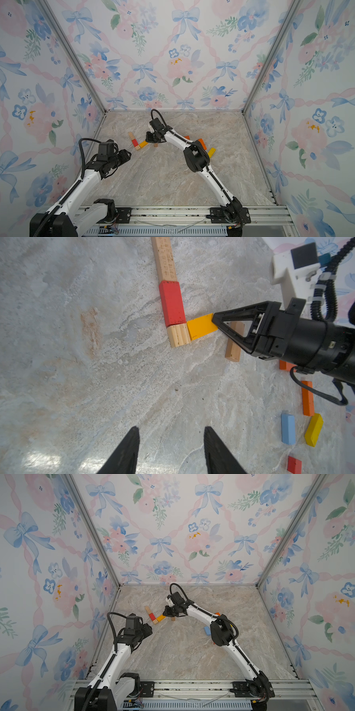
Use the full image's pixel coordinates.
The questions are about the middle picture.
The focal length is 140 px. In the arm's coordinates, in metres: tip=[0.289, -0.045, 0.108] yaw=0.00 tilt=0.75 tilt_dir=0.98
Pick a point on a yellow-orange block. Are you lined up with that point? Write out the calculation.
Yellow-orange block: at (201, 326)
Spot straight below the gripper: (139, 404)
Gap right in the picture ≈ 0.095 m
Gap up in the picture ≈ 0.109 m
Picture right, in the arm's axes = (cos(yaw), sin(yaw)) = (cos(0.00), sin(0.00)) = (1.000, 0.000)
Picture up, in the arm's axes = (-sin(yaw), cos(yaw)) = (0.000, 1.000)
Move = gap right * picture right + gap up * picture up = 0.095 * (1.000, 0.000) + 0.109 * (0.000, 1.000) = (0.095, 0.109) m
New position = tip + move = (0.289, -0.045) + (0.095, 0.109) = (0.384, 0.064) m
Distance to move = sqrt(0.095^2 + 0.109^2) = 0.145 m
Lined up (within 0.02 m)? 0.145 >= 0.02, so no
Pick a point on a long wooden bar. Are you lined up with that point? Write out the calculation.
Long wooden bar: at (164, 256)
Spot straight below the gripper: (139, 404)
Gap right in the picture ≈ 0.026 m
Gap up in the picture ≈ 0.199 m
Picture right, in the arm's axes = (cos(yaw), sin(yaw)) = (cos(0.00), sin(0.00)) = (1.000, 0.000)
Picture up, in the arm's axes = (-sin(yaw), cos(yaw)) = (0.000, 1.000)
Move = gap right * picture right + gap up * picture up = 0.026 * (1.000, 0.000) + 0.199 * (0.000, 1.000) = (0.026, 0.199) m
New position = tip + move = (0.289, -0.045) + (0.026, 0.199) = (0.315, 0.154) m
Distance to move = sqrt(0.026^2 + 0.199^2) = 0.201 m
Lined up (within 0.02 m)? 0.201 >= 0.02, so no
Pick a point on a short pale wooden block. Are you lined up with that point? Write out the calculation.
Short pale wooden block: at (178, 335)
Spot straight below the gripper: (139, 404)
Gap right in the picture ≈ 0.051 m
Gap up in the picture ≈ 0.091 m
Picture right, in the arm's axes = (cos(yaw), sin(yaw)) = (cos(0.00), sin(0.00)) = (1.000, 0.000)
Picture up, in the arm's axes = (-sin(yaw), cos(yaw)) = (0.000, 1.000)
Move = gap right * picture right + gap up * picture up = 0.051 * (1.000, 0.000) + 0.091 * (0.000, 1.000) = (0.051, 0.091) m
New position = tip + move = (0.289, -0.045) + (0.051, 0.091) = (0.340, 0.046) m
Distance to move = sqrt(0.051^2 + 0.091^2) = 0.104 m
Lined up (within 0.02 m)? 0.104 >= 0.02, so no
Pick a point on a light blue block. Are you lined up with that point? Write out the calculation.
Light blue block: at (287, 429)
Spot straight below the gripper: (139, 404)
Gap right in the picture ≈ 0.348 m
Gap up in the picture ≈ -0.083 m
Picture right, in the arm's axes = (cos(yaw), sin(yaw)) = (cos(0.00), sin(0.00)) = (1.000, 0.000)
Picture up, in the arm's axes = (-sin(yaw), cos(yaw)) = (0.000, 1.000)
Move = gap right * picture right + gap up * picture up = 0.348 * (1.000, 0.000) + (-0.083) * (0.000, 1.000) = (0.348, -0.083) m
New position = tip + move = (0.289, -0.045) + (0.348, -0.083) = (0.637, -0.128) m
Distance to move = sqrt(0.348^2 + (-0.083)^2) = 0.358 m
Lined up (within 0.02 m)? 0.358 >= 0.02, so no
